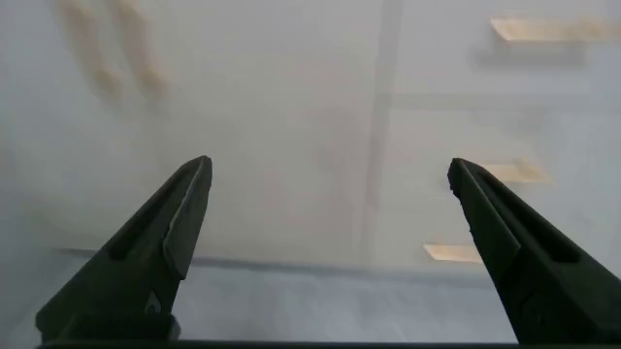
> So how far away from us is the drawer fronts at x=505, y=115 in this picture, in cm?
52.2
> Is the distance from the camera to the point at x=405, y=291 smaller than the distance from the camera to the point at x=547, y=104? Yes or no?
no
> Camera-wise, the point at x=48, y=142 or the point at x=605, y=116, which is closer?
point at x=605, y=116
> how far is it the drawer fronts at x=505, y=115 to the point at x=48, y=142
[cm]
84.0
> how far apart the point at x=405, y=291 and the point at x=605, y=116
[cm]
53.6
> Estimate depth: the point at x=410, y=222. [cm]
72.5
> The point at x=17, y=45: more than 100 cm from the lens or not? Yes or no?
no
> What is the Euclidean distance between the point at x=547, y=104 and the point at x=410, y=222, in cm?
34.8
